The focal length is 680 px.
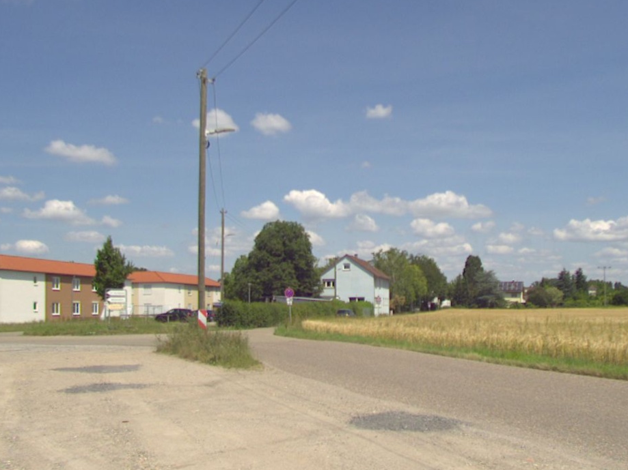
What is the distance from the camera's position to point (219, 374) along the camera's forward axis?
1464 centimetres

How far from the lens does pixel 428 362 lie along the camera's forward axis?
625 inches

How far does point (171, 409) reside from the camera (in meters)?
9.86

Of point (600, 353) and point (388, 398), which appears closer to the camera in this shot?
point (388, 398)

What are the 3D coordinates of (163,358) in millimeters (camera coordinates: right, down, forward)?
(-4278, 3419, 19115)

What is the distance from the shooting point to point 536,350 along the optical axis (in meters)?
16.7

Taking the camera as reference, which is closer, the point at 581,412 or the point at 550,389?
the point at 581,412

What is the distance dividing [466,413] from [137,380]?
7608 millimetres

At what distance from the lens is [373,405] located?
9.78 metres

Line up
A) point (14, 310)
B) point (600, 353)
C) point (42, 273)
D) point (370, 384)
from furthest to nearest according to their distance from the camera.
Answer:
point (42, 273), point (14, 310), point (600, 353), point (370, 384)

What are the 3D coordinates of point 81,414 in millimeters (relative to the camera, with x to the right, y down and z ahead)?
(-3326, 2504, 9555)

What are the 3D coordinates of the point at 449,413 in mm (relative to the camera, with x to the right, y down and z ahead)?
(1803, 2306, 8917)

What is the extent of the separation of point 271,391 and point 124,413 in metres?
2.92

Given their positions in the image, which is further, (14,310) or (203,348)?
(14,310)

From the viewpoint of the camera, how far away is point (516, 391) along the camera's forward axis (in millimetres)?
10438

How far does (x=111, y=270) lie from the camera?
155 ft

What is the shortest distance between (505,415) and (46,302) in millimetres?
74066

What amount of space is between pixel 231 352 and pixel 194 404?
262 inches

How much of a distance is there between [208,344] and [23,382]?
566 centimetres

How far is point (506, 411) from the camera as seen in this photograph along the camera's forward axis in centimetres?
883

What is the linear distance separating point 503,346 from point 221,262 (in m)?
37.7

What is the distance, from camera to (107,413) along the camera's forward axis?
963 cm

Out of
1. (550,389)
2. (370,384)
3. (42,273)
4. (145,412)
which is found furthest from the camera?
(42,273)
